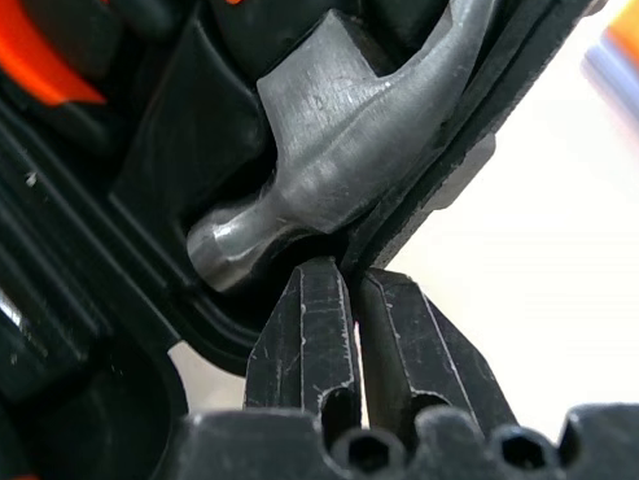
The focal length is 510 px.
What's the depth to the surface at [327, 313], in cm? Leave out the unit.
7.7
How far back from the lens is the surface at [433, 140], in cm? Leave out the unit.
9.0
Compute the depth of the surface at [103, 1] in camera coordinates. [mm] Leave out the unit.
136
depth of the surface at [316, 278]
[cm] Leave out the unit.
9.2
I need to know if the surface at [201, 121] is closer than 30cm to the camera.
Yes
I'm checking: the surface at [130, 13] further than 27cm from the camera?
No
